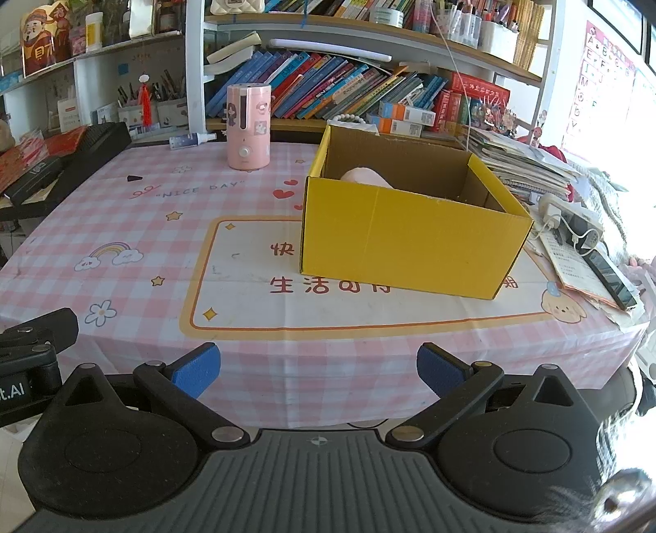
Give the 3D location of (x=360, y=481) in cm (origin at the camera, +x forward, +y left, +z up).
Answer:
(4.3, -0.8, -3.6)

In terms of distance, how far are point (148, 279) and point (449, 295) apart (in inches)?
13.79

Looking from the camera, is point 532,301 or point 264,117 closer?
point 532,301

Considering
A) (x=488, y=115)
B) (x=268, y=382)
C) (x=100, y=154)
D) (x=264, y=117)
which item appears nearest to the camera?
(x=268, y=382)

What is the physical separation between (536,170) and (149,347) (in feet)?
2.559

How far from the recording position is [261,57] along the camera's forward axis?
0.635 meters

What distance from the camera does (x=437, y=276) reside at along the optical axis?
0.318m

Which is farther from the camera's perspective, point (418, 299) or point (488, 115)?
point (488, 115)

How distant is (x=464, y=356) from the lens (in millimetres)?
281

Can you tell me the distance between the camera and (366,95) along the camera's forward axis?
27.92 inches

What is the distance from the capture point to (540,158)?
1.624 ft

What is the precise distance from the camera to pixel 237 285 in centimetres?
32.2

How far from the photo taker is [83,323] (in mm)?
255

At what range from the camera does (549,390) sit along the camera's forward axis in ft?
0.225

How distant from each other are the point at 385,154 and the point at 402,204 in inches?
8.29

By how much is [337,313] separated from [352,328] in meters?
0.023

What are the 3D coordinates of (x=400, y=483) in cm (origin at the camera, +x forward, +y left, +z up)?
(4.2, -1.5, -3.7)

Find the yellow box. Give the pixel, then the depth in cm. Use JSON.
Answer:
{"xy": [410, 242], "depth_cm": 29.4}
